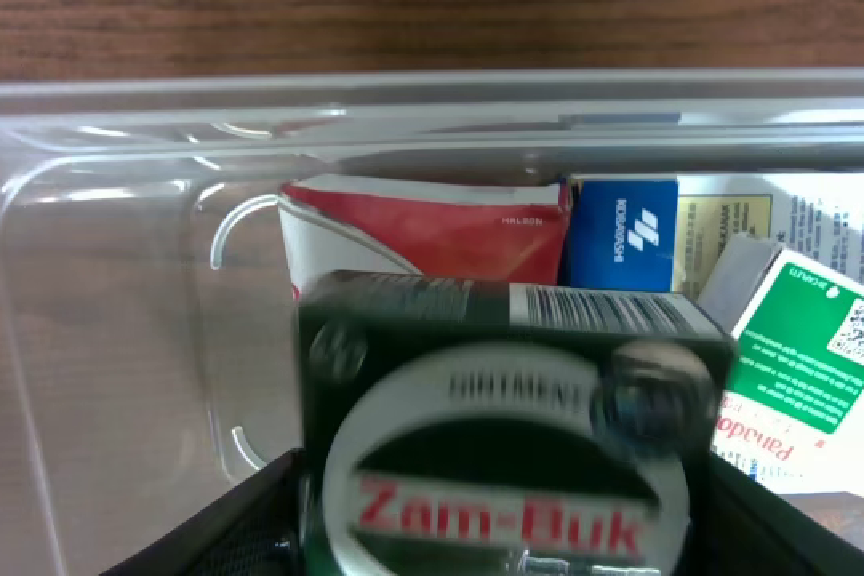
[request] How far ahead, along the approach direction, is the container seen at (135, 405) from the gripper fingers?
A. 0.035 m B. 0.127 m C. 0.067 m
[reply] C. 0.067 m
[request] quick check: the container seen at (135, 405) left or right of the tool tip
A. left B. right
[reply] A. left
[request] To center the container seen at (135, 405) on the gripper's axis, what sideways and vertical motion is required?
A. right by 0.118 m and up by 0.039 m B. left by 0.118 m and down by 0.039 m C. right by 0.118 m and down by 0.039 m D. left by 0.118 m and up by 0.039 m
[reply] B. left by 0.118 m and down by 0.039 m
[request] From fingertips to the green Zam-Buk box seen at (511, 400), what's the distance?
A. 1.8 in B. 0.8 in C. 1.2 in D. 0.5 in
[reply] C. 1.2 in
